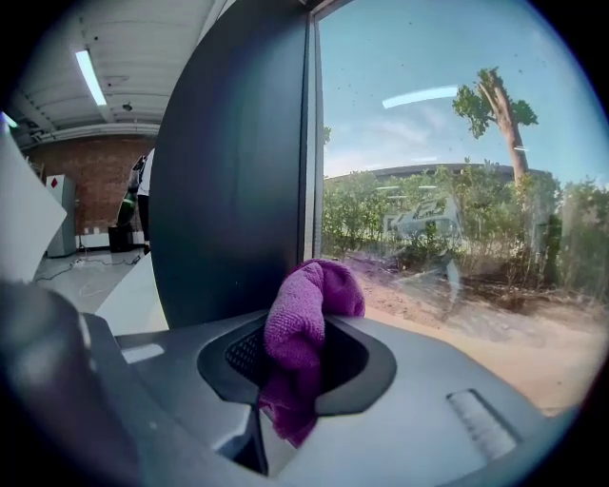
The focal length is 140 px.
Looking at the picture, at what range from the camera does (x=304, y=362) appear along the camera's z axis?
6.5cm

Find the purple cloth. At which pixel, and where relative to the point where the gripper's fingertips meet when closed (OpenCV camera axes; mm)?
(303, 309), offset (7, -15, -31)

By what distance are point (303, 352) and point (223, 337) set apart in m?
0.042

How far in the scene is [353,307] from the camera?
0.292 feet

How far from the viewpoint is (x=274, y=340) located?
0.066m

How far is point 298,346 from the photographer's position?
6.8cm

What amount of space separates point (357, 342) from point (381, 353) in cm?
1.3

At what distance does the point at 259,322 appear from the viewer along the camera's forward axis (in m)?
0.074

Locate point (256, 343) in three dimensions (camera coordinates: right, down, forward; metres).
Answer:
(-0.025, 0.058, 0.068)

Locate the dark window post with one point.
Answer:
(239, 182)

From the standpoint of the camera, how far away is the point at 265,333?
0.069 metres

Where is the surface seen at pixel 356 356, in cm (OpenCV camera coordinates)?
(2.6, 5.6, 5.7)

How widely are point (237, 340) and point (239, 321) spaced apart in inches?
0.66

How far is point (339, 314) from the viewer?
0.089m

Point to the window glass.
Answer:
(447,201)

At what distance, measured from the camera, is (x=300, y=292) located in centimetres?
8.5
